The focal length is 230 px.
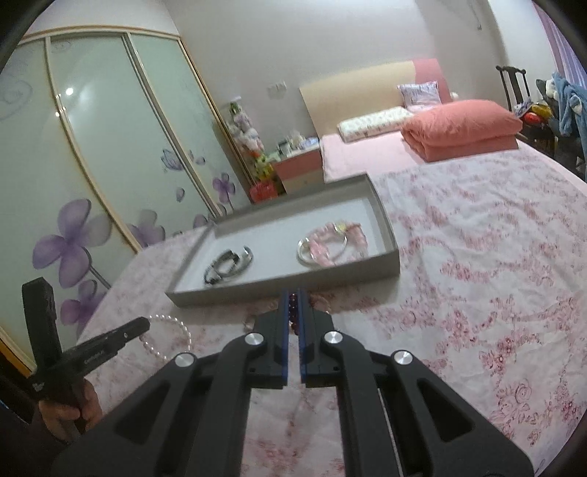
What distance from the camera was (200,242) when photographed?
0.408m

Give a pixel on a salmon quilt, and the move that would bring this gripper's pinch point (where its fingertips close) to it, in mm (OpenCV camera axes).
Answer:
(462, 128), offset (833, -579, 638)

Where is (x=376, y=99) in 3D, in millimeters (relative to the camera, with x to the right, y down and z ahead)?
(779, -1298, 1705)

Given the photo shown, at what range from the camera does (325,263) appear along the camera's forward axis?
0.256 metres

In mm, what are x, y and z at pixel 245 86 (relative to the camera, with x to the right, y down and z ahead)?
(-470, -1517, 1829)

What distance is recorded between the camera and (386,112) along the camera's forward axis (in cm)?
163.7

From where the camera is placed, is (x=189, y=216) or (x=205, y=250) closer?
(x=205, y=250)

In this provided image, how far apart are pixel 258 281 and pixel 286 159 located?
1860 millimetres

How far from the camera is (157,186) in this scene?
121.6cm

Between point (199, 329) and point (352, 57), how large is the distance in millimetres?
2329

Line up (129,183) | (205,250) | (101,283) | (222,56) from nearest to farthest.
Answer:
(205,250)
(101,283)
(129,183)
(222,56)

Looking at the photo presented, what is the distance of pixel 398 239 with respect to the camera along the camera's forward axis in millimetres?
252

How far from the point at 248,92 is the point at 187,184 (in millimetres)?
1170

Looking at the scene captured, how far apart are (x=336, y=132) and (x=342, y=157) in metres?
0.712

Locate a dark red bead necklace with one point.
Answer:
(292, 306)

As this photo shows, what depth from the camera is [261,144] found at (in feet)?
6.825

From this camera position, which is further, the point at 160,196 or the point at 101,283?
the point at 160,196

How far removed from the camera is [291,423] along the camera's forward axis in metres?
0.135

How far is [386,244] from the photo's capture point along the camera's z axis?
250 millimetres
